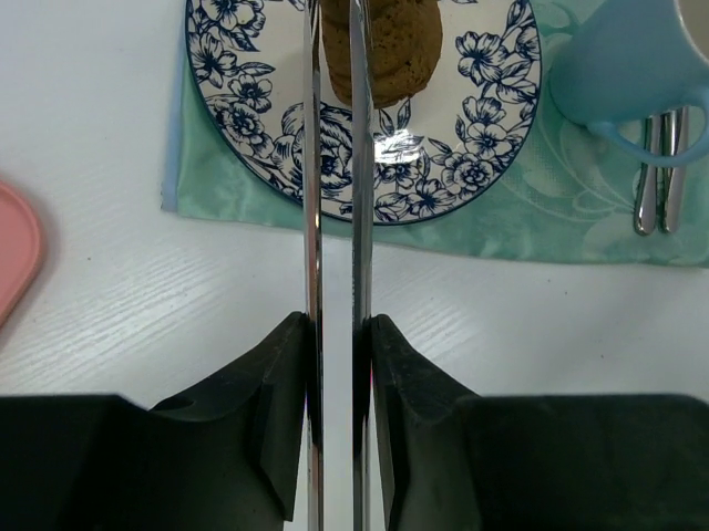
[request] Depth estimate for point <522, 21>, please.
A) 9.4 cm
B) 27.7 cm
C) 16.1 cm
[reply] B)
[request] Tell me whether point <17, 381> is closer to the camera than point <254, 508>.
A) Yes
B) No
[reply] B)
[request] Is point <51, 196> less than 60 cm away from where the picture was taken?
A) No
B) Yes
[reply] B)
[request] What depth does the camera see point <101, 104> at?
A) 24.1 cm
B) 49.3 cm
C) 101.0 cm
[reply] A)
[request] For this image, determine the depth of point <40, 73>.
A) 23.4 cm
B) 13.7 cm
[reply] A)
[request] need distance point <522, 21> to point <254, 508>
A) 31.2 cm
B) 50.5 cm
[reply] A)
[request] Looking at this photo, what's the depth of point <167, 172>?
A) 23.8 cm
B) 16.7 cm
C) 33.9 cm
[reply] A)
